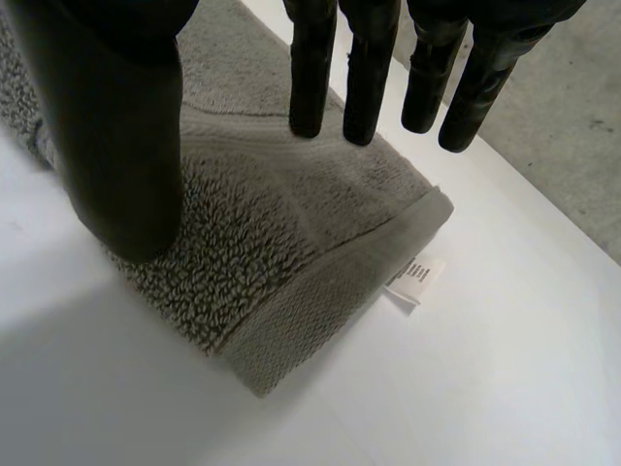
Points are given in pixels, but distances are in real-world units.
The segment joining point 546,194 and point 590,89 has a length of 14 cm.
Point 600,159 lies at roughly 50 cm from the camera.
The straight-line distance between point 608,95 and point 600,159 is 8 cm.
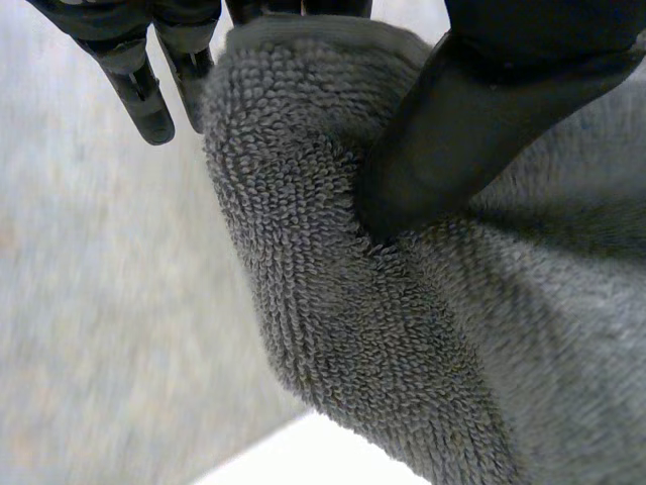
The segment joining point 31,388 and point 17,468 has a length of 9 cm.
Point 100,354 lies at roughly 52 cm from the camera.
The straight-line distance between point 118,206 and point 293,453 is 42 cm.
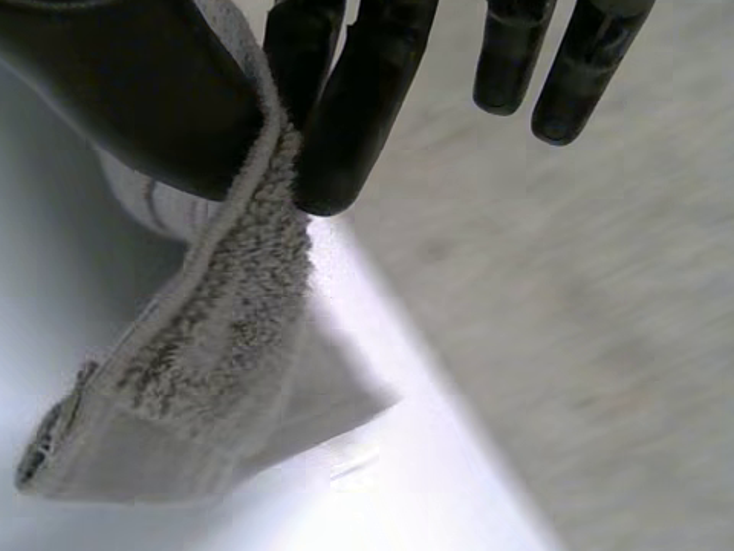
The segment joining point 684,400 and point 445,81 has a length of 37 cm.
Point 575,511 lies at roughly 57 cm from the camera.
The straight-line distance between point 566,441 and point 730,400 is 14 cm.
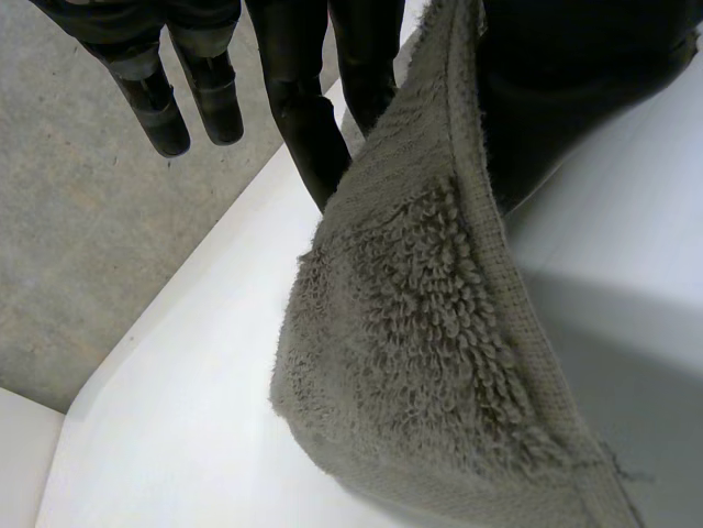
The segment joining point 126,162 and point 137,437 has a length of 37 cm.
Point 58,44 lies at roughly 51 cm from the camera.
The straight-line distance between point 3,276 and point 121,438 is 31 cm.
